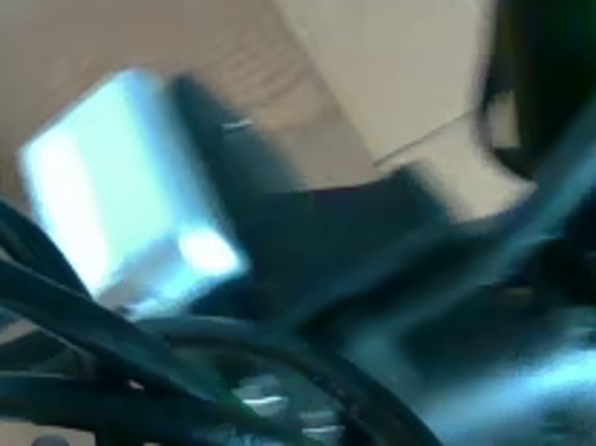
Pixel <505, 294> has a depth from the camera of 21 cm.
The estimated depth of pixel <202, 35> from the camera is 82 cm.
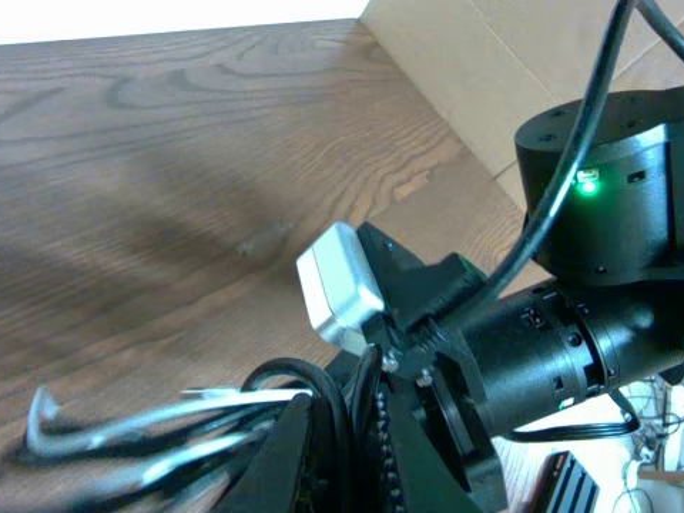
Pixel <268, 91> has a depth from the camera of 64 cm.
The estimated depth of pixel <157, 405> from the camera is 38 cm.
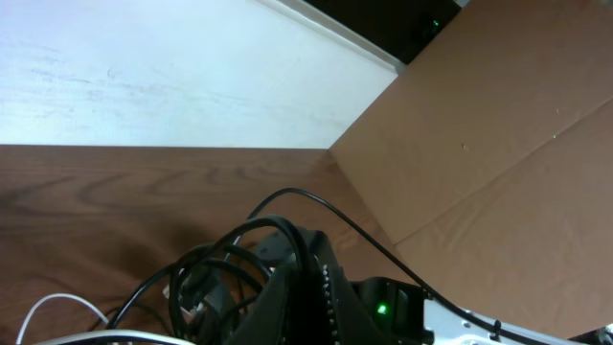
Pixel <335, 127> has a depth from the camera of 105 cm.
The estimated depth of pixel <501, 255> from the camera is 84 cm.
